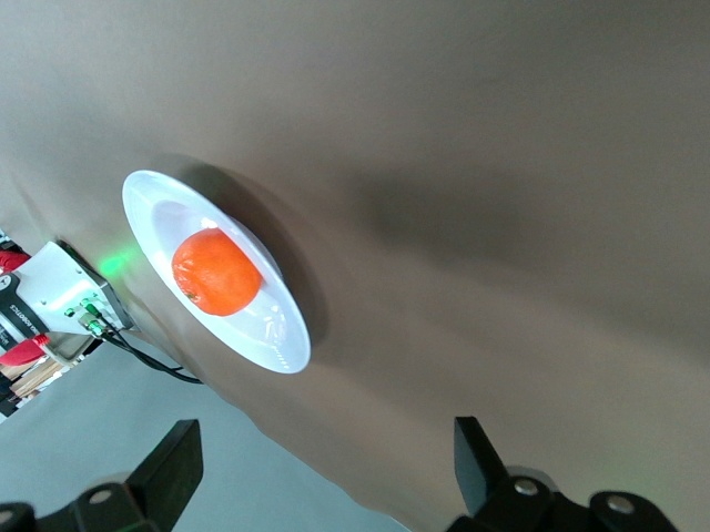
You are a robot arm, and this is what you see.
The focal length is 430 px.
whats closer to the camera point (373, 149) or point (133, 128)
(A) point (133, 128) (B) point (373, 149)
B
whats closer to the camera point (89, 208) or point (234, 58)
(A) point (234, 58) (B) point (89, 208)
A
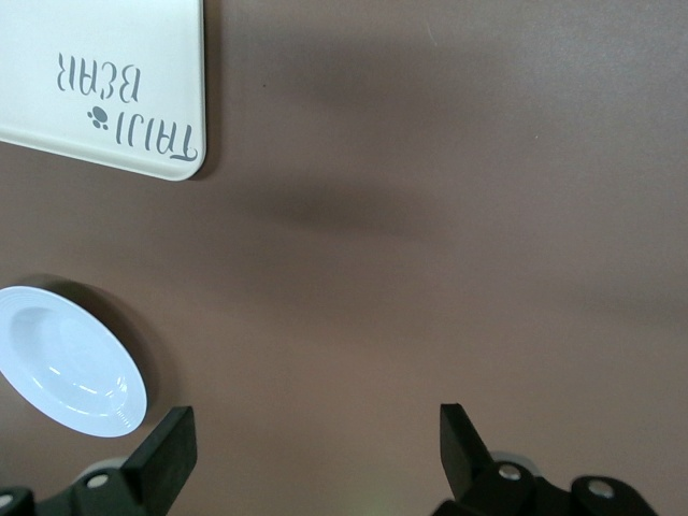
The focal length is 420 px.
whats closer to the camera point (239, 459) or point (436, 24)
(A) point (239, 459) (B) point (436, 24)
B
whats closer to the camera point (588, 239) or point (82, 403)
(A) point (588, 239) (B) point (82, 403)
A
